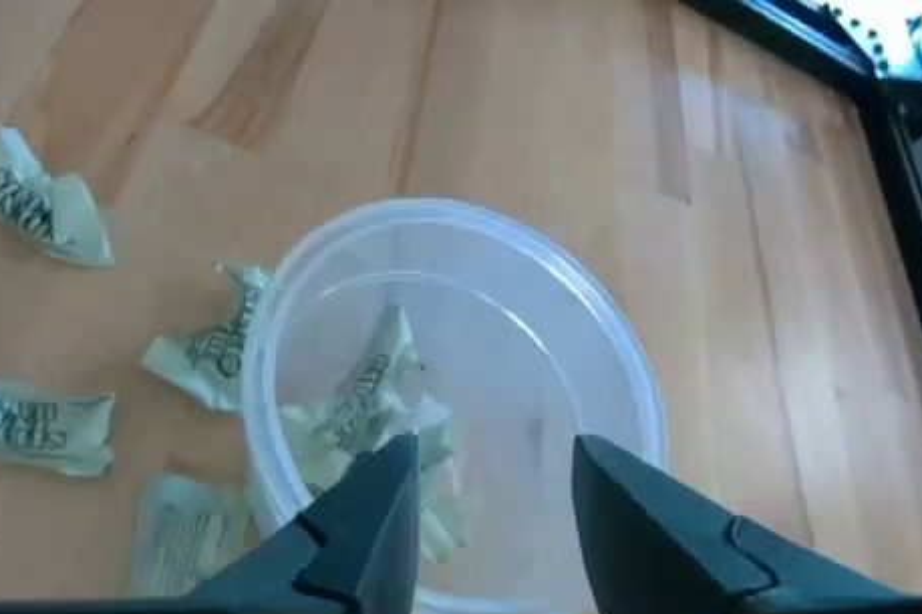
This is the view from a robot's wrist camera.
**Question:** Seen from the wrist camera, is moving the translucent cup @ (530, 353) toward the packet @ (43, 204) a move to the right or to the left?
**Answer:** Left

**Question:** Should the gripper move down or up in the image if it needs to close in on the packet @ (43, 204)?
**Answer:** Up

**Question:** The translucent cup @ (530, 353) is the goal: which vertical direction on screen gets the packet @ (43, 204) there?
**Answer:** Down

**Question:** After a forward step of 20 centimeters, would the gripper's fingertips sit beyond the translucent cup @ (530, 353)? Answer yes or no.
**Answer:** Yes

